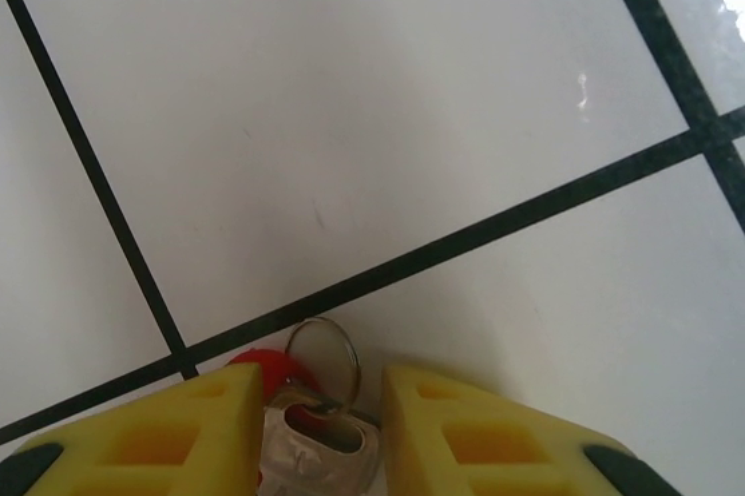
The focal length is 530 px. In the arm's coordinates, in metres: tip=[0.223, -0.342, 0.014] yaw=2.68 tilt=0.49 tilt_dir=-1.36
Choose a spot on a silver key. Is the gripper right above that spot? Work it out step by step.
Silver key: pixel (327, 464)
Where the gripper would land: (331, 377)
Error right in the image ≈ 0.001 m
Error up in the image ≈ -0.014 m
Image right, in the arm's axes = (cos(yaw), sin(yaw)) = (cos(2.68), sin(2.68)) = (-0.895, 0.445)
Image up, in the arm's axes = (-sin(yaw), cos(yaw)) = (-0.445, -0.895)
Move = error right × image right + error up × image up = 0.001 × (-0.895, 0.445) + (-0.014) × (-0.445, -0.895) = (0.005, 0.013) m
Goal = tip + move = (0.223, -0.342) + (0.005, 0.013) = (0.228, -0.329) m
Length of the move = √(0.005² + 0.013²) = 0.014 m
Lined up (within 0.02 m)? 0.014 < 0.02, so yes
